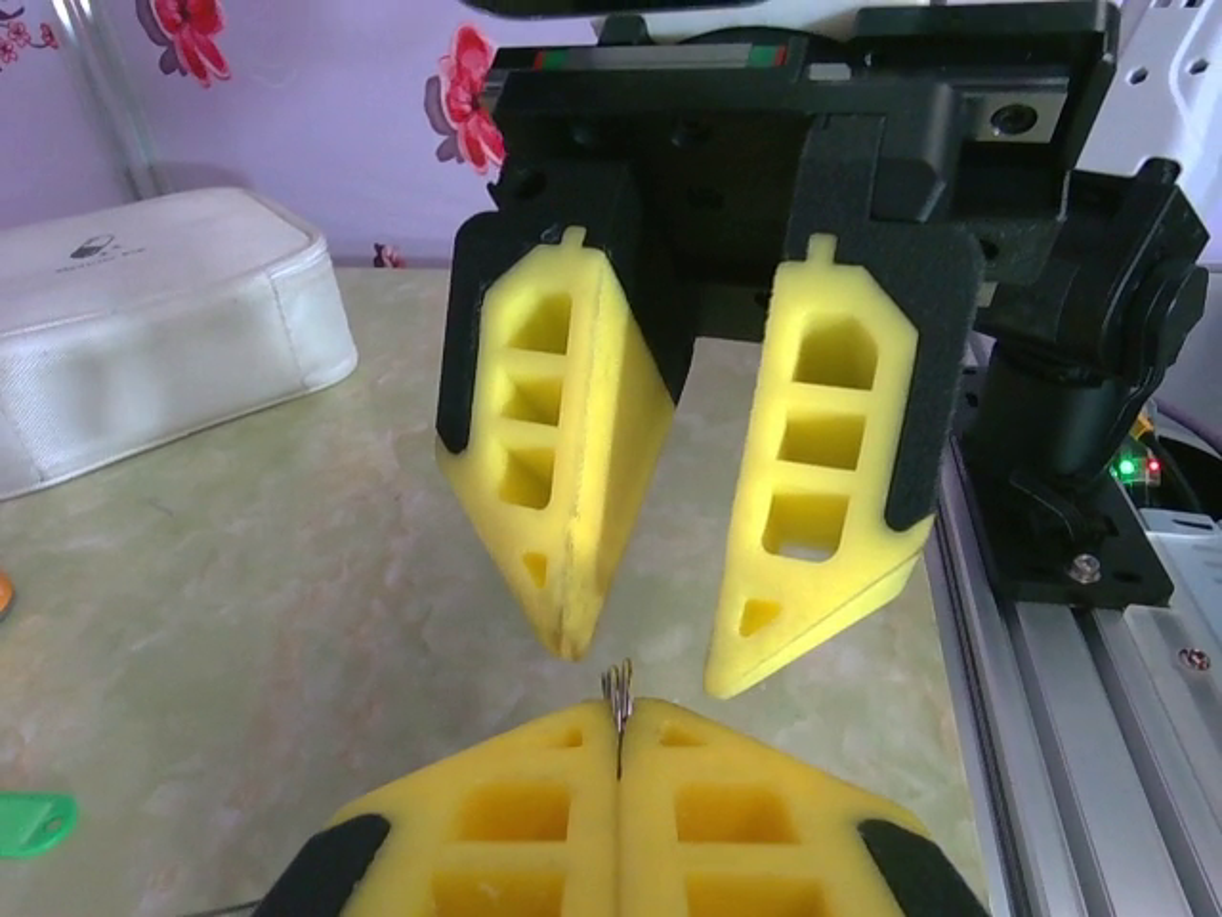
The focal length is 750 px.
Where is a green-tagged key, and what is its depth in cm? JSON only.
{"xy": [35, 820], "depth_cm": 25.8}
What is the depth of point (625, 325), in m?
0.127
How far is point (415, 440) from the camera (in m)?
0.454
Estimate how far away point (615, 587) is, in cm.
34.2
